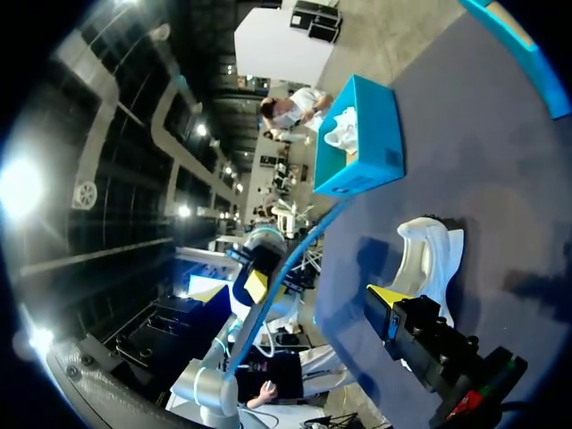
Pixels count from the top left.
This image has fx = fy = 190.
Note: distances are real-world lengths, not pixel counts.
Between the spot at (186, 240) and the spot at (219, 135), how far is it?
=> Roughly 4.62 m.
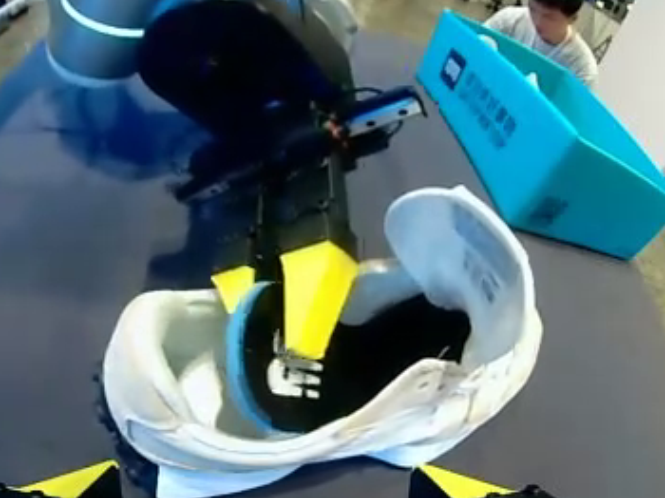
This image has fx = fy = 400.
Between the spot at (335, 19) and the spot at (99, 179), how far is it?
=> Roughly 0.24 m.
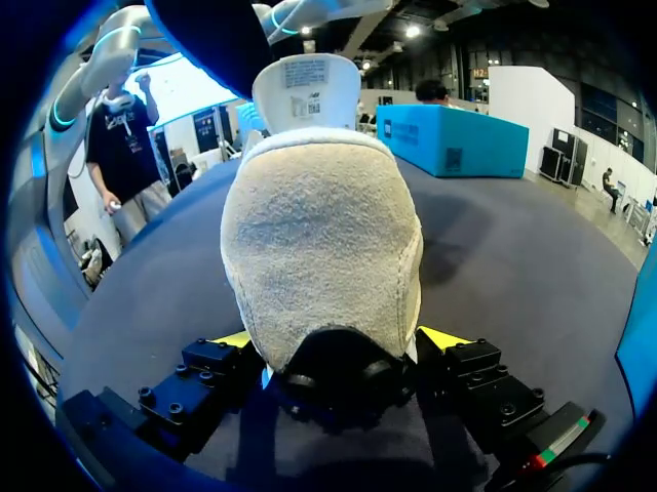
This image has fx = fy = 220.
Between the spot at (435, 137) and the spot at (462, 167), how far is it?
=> Roughly 0.08 m.
